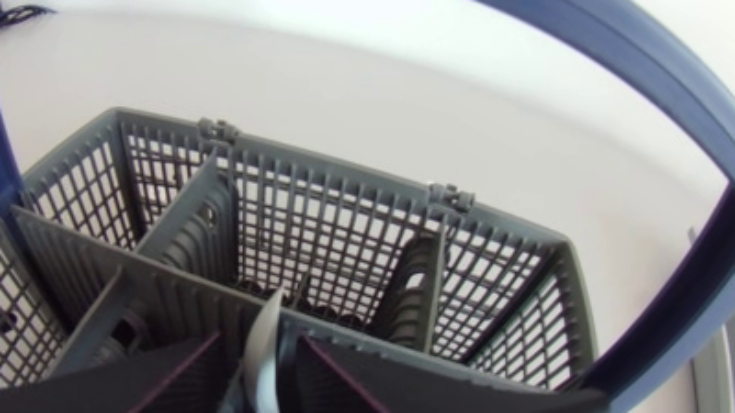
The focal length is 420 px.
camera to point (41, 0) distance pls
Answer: The depth is 58.3 cm.
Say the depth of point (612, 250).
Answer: Maybe 37.1 cm.
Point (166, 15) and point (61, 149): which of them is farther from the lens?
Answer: Point (166, 15) lies farther out.
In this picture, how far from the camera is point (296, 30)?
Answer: I'd estimate 58.3 cm.
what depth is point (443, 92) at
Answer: Maybe 52.5 cm.
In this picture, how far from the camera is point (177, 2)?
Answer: I'd estimate 57.5 cm.
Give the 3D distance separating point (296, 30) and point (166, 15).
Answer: The distance is about 23.3 cm.
